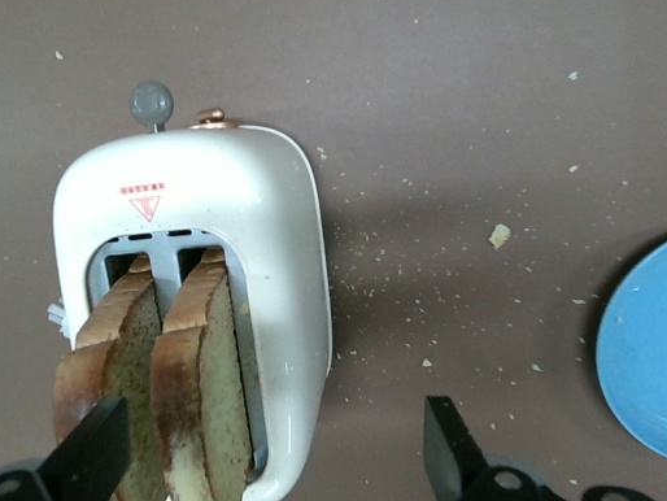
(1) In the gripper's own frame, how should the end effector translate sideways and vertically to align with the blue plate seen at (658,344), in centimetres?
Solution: right by 28.6 cm / down by 5.8 cm
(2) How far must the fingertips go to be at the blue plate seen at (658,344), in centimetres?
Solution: 36.8 cm
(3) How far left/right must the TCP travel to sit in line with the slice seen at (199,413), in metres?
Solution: left by 0.032 m
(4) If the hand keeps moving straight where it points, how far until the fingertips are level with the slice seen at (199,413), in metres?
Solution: 0.027 m
